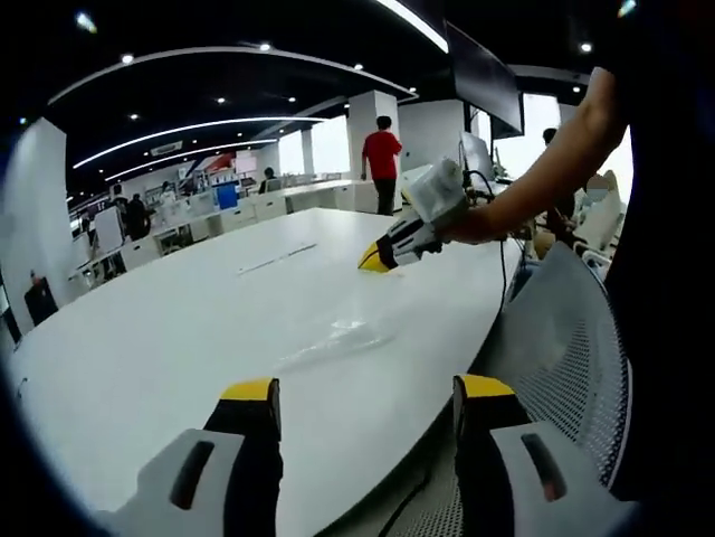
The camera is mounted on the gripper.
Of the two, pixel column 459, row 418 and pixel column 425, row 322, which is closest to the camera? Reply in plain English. For pixel column 459, row 418 versus pixel column 425, row 322, closer to the camera is pixel column 459, row 418.
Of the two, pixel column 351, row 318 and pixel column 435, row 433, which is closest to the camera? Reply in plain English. For pixel column 351, row 318 versus pixel column 435, row 433, closer to the camera is pixel column 435, row 433.
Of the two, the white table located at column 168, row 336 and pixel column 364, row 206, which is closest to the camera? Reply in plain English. For the white table located at column 168, row 336 versus pixel column 364, row 206, closer to the camera is the white table located at column 168, row 336.
